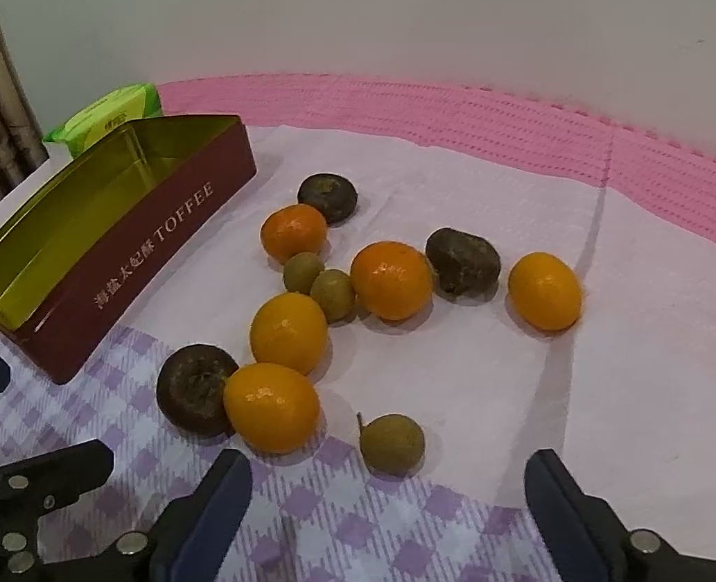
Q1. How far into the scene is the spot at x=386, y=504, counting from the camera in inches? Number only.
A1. 6.1

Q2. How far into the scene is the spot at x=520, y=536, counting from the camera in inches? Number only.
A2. 5.4

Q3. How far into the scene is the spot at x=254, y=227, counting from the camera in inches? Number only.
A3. 11.3

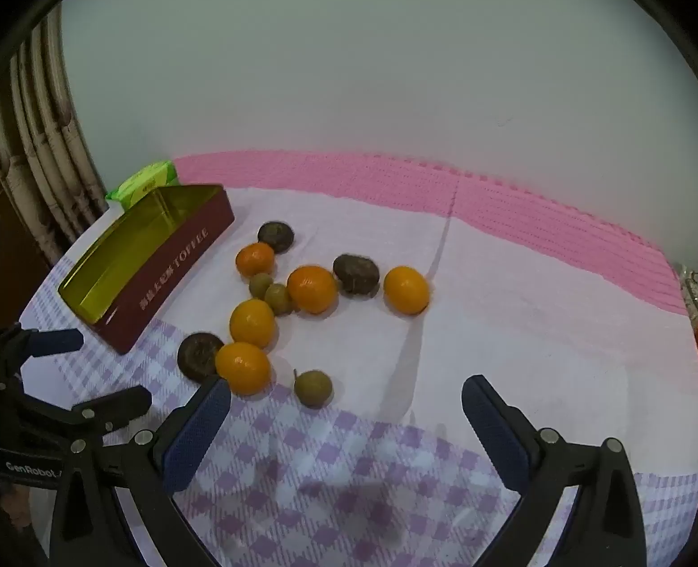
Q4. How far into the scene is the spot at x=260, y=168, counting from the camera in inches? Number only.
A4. 17.5

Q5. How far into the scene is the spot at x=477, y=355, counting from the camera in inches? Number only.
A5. 7.7

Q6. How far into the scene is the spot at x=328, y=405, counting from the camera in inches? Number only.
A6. 7.0

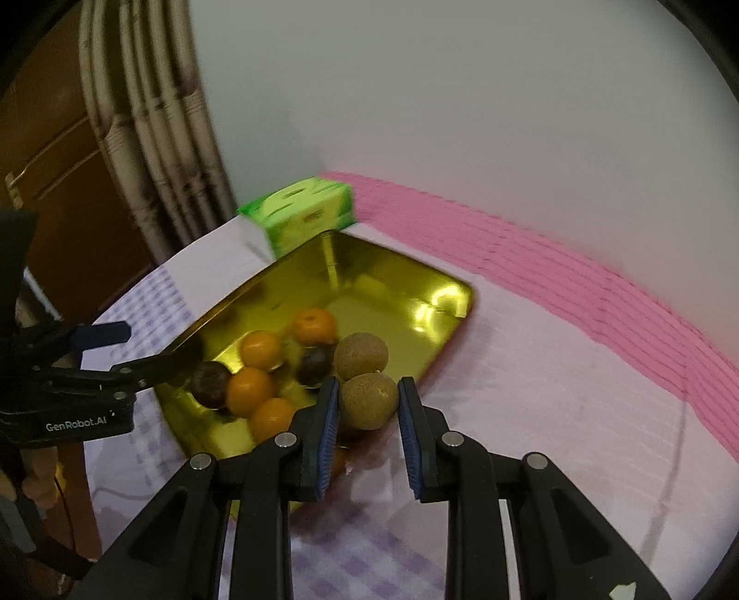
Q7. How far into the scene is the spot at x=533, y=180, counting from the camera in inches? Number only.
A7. 11.9

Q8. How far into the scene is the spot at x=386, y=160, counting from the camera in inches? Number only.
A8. 17.8

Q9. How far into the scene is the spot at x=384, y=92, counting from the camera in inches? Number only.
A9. 14.1

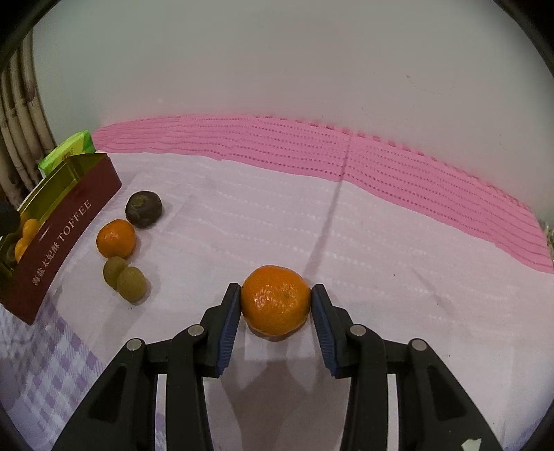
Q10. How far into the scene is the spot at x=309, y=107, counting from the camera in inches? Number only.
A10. 11.6

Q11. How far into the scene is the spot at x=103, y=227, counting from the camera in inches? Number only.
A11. 5.6

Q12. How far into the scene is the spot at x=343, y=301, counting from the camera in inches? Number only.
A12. 5.3

